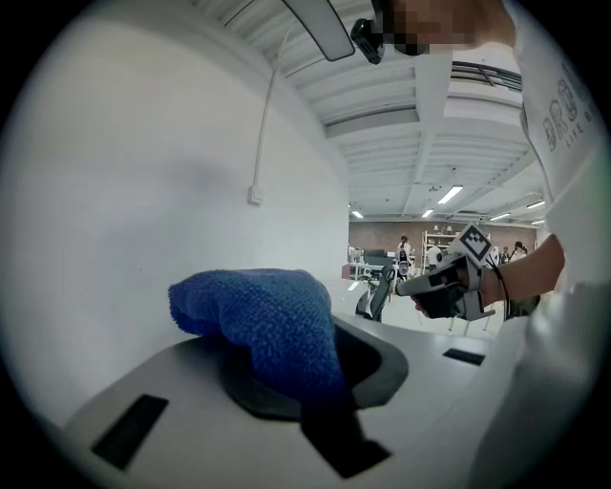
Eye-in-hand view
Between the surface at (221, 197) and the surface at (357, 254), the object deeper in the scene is the surface at (357, 254).
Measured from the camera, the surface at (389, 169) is 2.313 m away.
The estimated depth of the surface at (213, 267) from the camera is 0.557 m.
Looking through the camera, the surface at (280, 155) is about 0.886 m away.
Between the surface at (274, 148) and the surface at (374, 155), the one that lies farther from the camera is the surface at (374, 155).
